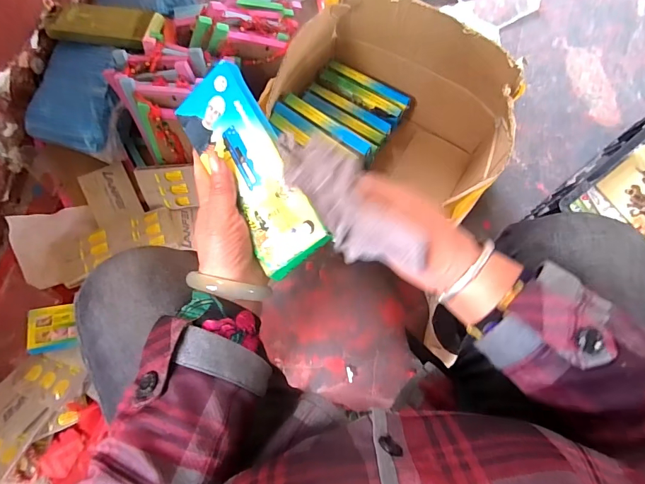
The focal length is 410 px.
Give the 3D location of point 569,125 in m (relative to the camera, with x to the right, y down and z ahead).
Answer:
(0.549, -0.259, 0.909)

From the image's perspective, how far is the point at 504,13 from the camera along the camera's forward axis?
3.148 ft

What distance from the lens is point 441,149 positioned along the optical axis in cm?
87.4

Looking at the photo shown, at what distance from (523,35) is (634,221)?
49.0 cm

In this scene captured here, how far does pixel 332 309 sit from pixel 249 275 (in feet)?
1.57

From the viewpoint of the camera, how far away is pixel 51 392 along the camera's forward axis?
2.374 ft

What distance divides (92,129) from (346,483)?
74.1 cm

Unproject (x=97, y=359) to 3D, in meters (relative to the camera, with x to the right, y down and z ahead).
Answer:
(-0.200, 0.105, 0.363)

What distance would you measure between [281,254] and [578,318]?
22.6 cm

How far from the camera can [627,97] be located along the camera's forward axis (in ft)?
3.01

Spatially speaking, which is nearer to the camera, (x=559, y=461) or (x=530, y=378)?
(x=559, y=461)

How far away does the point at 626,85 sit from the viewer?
92.9 centimetres

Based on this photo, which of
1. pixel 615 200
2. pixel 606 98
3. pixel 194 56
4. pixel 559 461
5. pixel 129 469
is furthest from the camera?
pixel 606 98

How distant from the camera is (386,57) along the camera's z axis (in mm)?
800

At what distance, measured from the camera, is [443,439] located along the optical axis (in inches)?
10.75

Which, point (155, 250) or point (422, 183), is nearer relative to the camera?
point (155, 250)

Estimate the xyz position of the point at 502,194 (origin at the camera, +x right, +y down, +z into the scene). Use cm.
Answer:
(37.6, -10.0, 85.5)

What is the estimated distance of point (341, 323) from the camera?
31.85 inches

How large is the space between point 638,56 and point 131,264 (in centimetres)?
116.5

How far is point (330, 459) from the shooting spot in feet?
0.89

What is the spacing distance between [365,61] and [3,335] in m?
0.89

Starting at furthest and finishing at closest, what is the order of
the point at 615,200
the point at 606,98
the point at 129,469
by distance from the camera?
the point at 606,98 > the point at 615,200 > the point at 129,469

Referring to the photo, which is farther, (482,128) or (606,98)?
(606,98)
